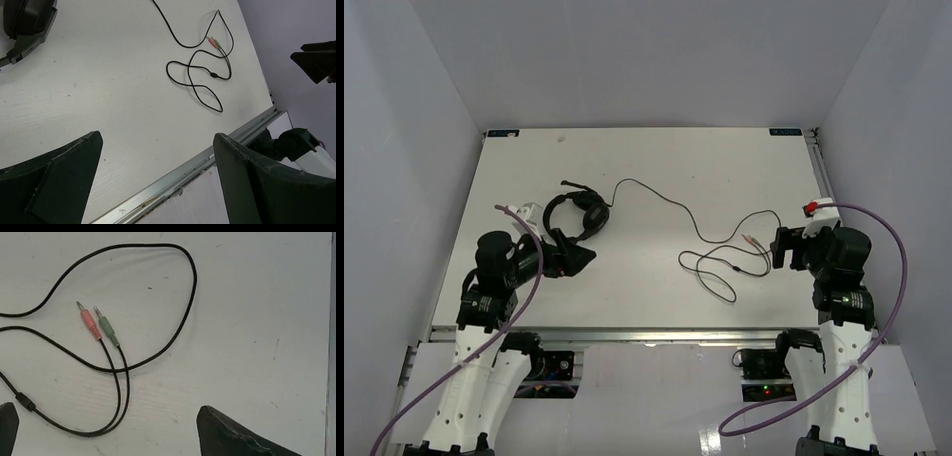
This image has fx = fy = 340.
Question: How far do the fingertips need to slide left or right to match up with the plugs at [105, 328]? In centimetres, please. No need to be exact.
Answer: Left by 1 cm.

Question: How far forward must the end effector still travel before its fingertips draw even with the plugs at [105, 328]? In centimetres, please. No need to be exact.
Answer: 17 cm.

